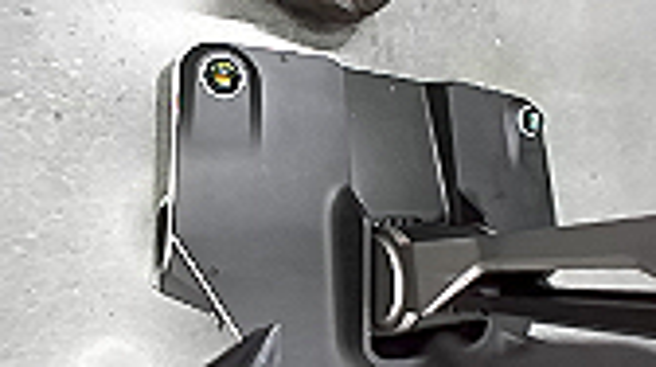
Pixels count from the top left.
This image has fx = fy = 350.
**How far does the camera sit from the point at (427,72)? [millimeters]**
942 mm.

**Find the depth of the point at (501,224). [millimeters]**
590 mm.

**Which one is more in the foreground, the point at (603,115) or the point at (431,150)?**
The point at (431,150).

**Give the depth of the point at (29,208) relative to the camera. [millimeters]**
605 mm.

